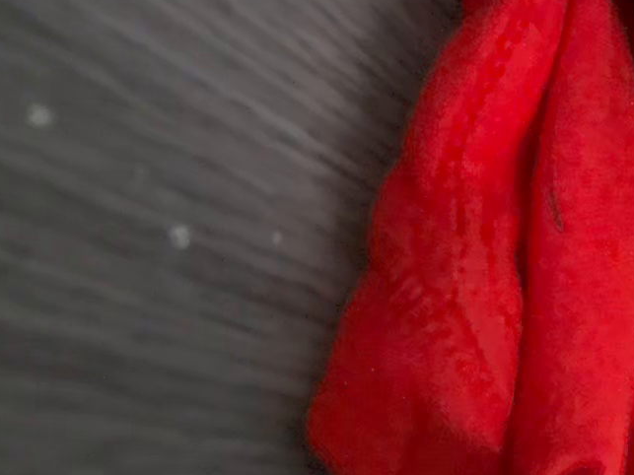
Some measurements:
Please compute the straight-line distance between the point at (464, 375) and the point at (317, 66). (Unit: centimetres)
3.8 cm
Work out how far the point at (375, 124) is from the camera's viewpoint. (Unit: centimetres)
8.6 cm
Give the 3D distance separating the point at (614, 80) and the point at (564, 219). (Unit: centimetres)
2.3 cm
